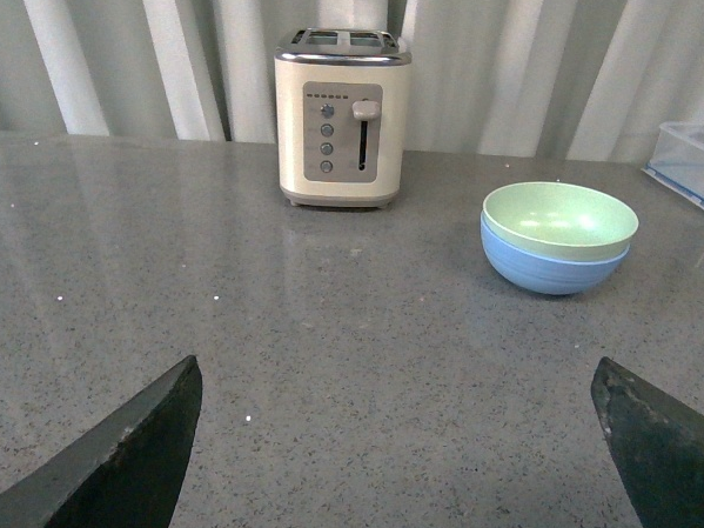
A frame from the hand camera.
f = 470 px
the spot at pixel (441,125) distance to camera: 78.5 cm
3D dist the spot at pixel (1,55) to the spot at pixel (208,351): 72.8 cm
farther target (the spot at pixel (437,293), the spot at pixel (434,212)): the spot at pixel (434,212)
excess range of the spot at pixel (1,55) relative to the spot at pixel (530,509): 49.9 cm
